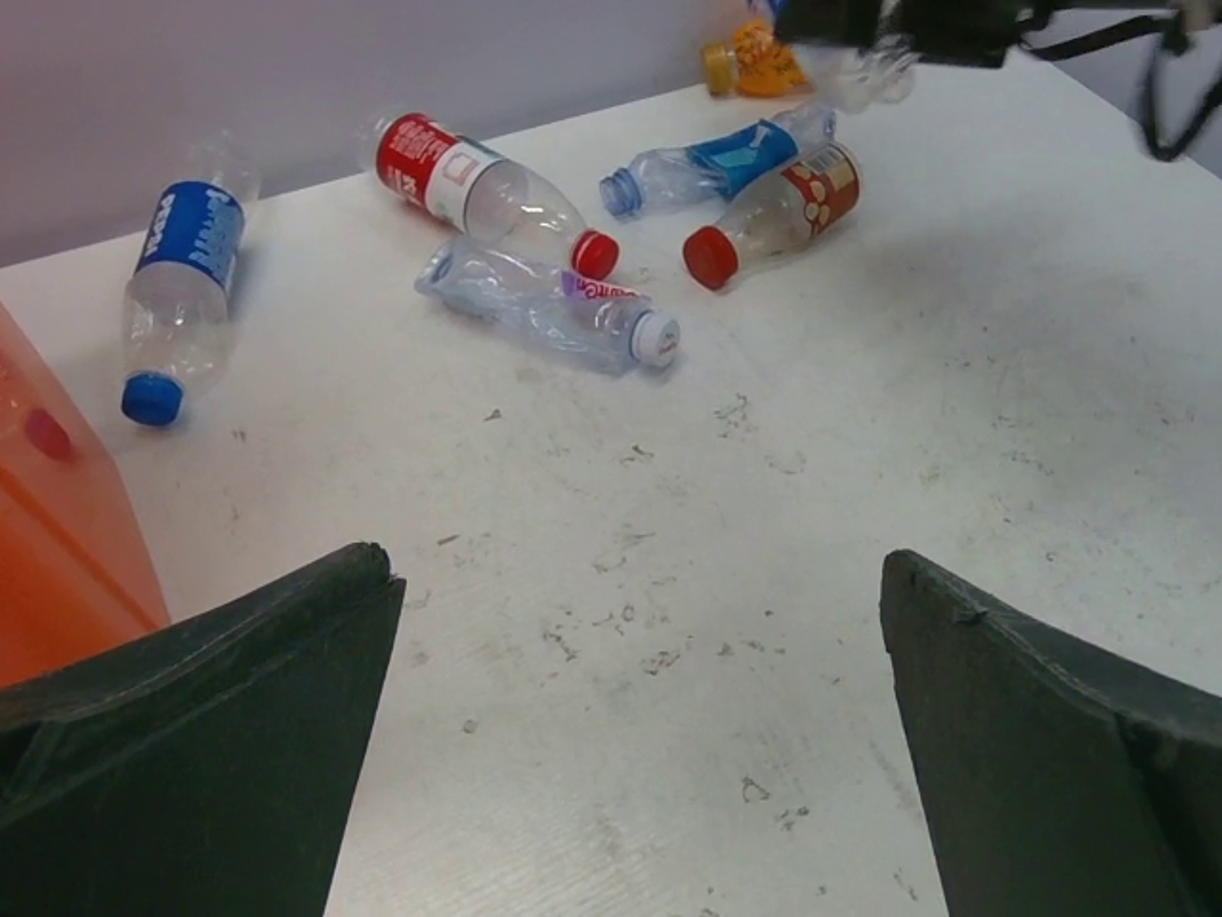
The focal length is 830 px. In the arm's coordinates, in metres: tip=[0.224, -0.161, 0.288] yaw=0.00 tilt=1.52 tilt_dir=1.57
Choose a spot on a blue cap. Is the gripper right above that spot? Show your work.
Blue cap: pixel (151, 396)
Where the gripper would land: (617, 872)
Gap right in the picture: about -0.286 m
Gap up in the picture: about 0.241 m
Picture right, in the arm's axes = (cos(yaw), sin(yaw)) = (cos(0.00), sin(0.00)) = (1.000, 0.000)
Picture up, in the arm's axes = (-sin(yaw), cos(yaw)) = (0.000, 1.000)
Move = gap right * picture right + gap up * picture up = -0.286 * (1.000, 0.000) + 0.241 * (0.000, 1.000) = (-0.286, 0.241) m
Target = tip + move = (0.224, -0.161) + (-0.286, 0.241) = (-0.062, 0.080) m
Length of the move = sqrt((-0.286)^2 + 0.241^2) = 0.374 m
Lined up (within 0.02 m)? 0.374 >= 0.02, so no
